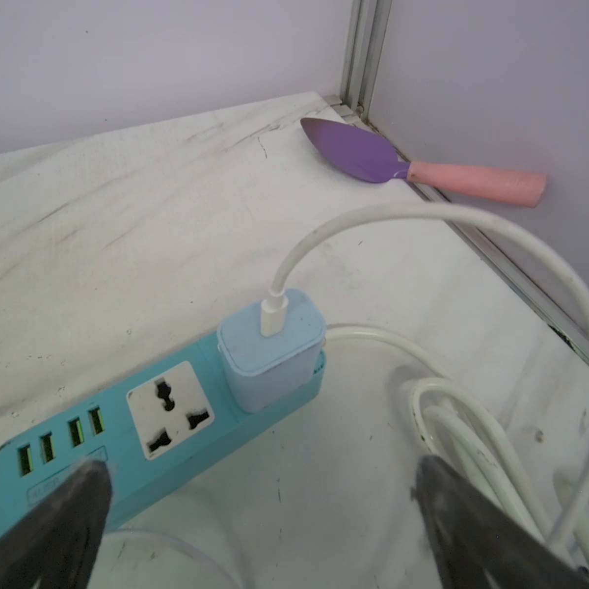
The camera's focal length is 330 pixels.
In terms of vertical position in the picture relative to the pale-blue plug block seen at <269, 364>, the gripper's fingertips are further down.
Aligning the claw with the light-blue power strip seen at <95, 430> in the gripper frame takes 8 cm to the left and 4 cm down.
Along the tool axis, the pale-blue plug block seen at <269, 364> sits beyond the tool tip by 4 cm.
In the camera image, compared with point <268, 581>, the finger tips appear higher.
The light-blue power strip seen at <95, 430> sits 10 cm from the gripper's fingertips.
